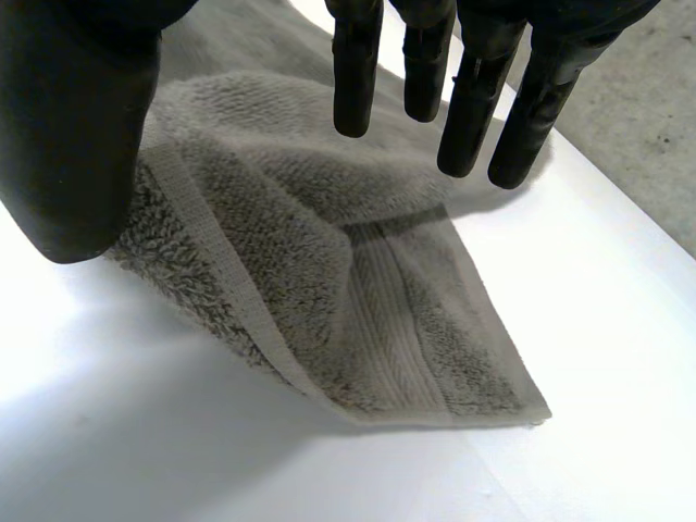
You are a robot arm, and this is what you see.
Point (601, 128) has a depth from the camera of 587 millimeters.
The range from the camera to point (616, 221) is 501 millimeters.
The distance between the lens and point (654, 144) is 552 millimeters.
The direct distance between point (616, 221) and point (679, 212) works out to 128 millimeters.
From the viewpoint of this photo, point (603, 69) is 569 millimeters away.
